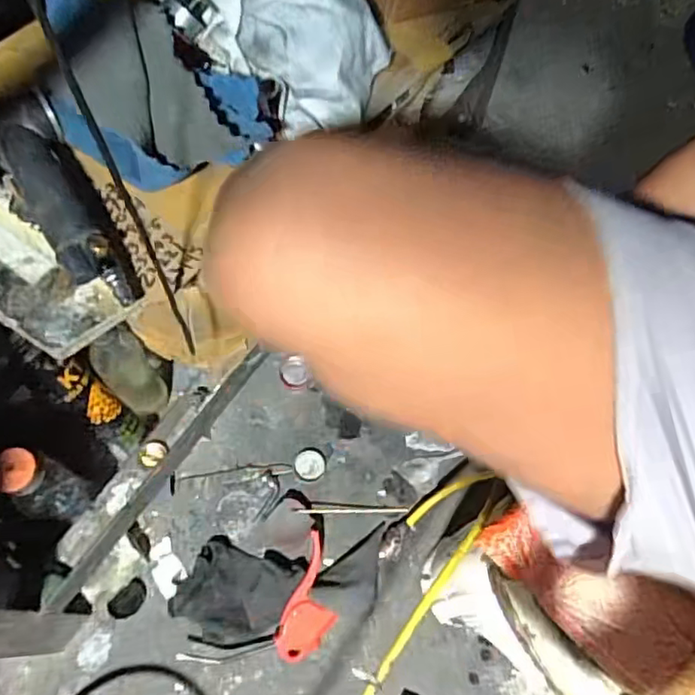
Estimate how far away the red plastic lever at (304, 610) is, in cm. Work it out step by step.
Edge pixels: (320, 535), (278, 655)
Real size ≈ 14.3 cm
Size in pixels = sqrt((320 - 278)^2 + (655 - 535)^2) = 127 px
Focal length ≈ 580 px
Depth = focal length * real size / size in pixels = 580 * 14.3 / 127 = 65.3 cm
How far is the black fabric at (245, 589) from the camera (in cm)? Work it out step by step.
Edge pixels: (268, 550), (218, 645)
Real size ≈ 11.9 cm
Size in pixels = sqrt((268 - 218)^2 + (645 - 550)^2) = 107 px
Depth = focal length * real size / size in pixels = 580 * 11.9 / 107 = 64.5 cm
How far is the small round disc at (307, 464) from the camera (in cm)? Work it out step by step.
Edge pixels: (310, 447), (310, 482)
Real size ≈ 4.3 cm
Size in pixels = 482 - 447 = 35 px
Depth = focal length * real size / size in pixels = 580 * 4.3 / 35 = 71.3 cm
